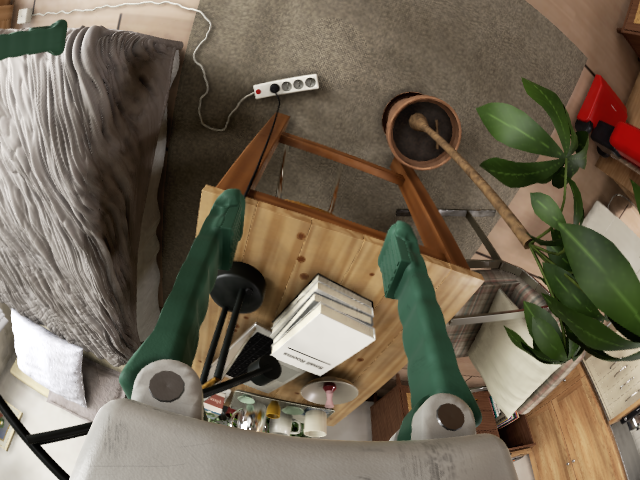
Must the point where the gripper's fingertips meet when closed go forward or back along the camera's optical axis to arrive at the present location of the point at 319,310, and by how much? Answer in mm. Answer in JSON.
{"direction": "forward", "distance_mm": 339}

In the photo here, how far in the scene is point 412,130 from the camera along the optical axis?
3.041 feet

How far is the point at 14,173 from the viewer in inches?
24.63

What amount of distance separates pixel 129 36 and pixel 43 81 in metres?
0.276

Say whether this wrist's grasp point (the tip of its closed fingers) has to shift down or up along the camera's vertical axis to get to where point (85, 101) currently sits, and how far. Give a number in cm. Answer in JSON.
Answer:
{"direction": "up", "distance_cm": 34.8}

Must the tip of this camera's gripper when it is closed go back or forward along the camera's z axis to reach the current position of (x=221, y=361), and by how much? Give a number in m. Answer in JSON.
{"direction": "forward", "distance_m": 0.232}

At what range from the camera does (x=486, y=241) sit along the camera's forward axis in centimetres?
110.4

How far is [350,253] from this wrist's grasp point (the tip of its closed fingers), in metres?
0.375

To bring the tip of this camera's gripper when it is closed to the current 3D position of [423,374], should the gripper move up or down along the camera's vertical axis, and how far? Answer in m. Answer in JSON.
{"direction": "down", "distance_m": 0.053}

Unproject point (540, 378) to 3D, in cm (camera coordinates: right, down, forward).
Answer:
(72.3, 45.4, 72.5)

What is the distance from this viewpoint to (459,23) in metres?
0.835

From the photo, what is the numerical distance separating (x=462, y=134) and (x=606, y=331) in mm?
1154

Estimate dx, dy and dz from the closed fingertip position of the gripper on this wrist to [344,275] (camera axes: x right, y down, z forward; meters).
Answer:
(0.050, 0.074, 0.401)

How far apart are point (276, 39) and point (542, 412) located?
154.62 inches

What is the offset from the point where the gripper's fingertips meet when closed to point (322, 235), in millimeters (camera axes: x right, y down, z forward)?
(7, -2, 348)

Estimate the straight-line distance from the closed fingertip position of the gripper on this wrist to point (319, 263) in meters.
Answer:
0.388

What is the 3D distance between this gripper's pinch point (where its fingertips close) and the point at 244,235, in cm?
37.8

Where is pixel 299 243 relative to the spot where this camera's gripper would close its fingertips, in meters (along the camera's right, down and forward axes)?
(-0.034, 0.012, 0.360)

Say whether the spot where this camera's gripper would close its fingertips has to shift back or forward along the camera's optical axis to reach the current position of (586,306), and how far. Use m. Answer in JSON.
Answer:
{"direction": "forward", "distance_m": 0.068}

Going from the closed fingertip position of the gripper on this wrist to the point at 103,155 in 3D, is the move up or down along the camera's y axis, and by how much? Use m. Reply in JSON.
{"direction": "up", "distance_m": 0.243}
